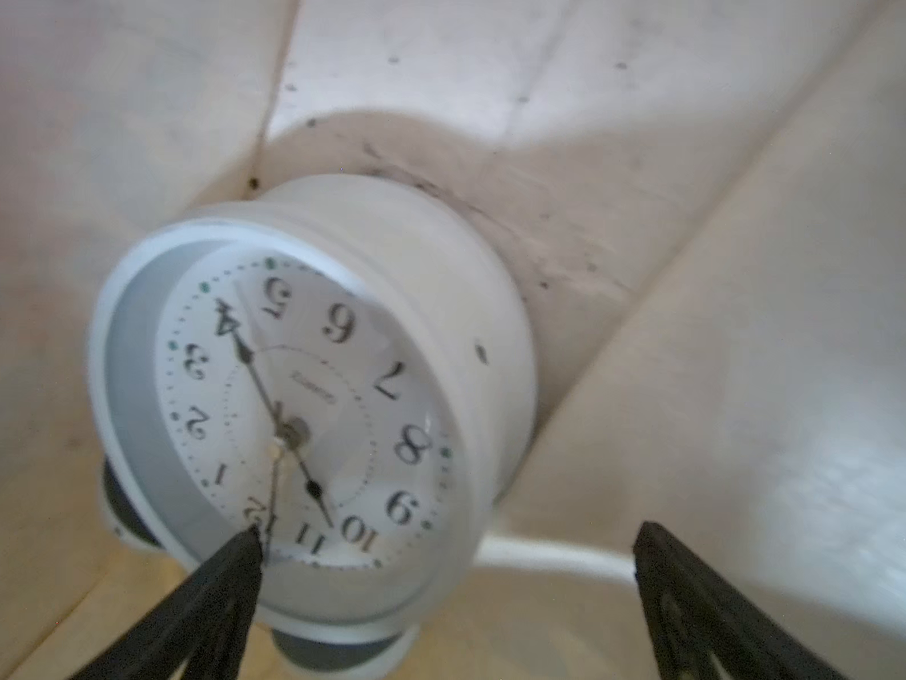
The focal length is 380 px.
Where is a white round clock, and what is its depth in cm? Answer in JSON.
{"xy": [345, 318], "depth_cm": 9.4}
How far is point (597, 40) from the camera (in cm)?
8.6
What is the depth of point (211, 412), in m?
0.112
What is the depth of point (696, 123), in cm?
8.7
